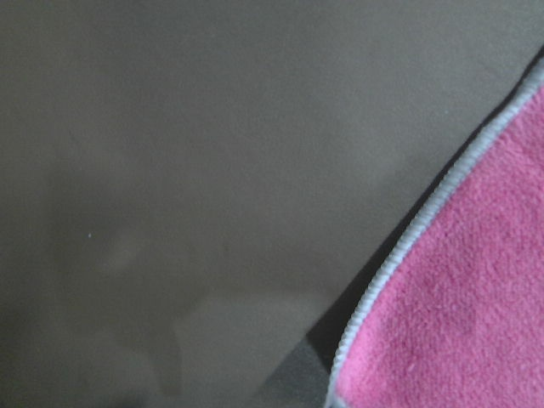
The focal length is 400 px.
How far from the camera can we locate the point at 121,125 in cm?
15.1

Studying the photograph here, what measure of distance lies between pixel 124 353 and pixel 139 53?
0.119 meters

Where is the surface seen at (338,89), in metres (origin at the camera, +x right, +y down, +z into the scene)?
(0.025, -0.044, 0.149)

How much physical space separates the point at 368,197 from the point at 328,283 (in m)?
0.038

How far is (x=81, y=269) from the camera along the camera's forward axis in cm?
15.8

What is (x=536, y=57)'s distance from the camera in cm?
14.7

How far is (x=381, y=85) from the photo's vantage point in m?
0.149

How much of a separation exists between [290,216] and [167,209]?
0.048 metres

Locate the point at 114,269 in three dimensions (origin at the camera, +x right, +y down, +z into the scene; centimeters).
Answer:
(-6.3, 2.5, 15.8)

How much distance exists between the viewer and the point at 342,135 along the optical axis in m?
0.151

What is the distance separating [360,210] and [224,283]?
0.202 feet

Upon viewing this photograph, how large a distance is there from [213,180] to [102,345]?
8.3 centimetres

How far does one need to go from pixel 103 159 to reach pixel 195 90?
0.145 feet

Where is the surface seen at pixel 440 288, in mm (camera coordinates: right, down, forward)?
(66, 32, 155)

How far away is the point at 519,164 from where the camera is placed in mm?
149

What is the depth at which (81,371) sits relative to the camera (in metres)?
0.164

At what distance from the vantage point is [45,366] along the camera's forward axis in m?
0.163

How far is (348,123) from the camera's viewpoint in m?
0.151
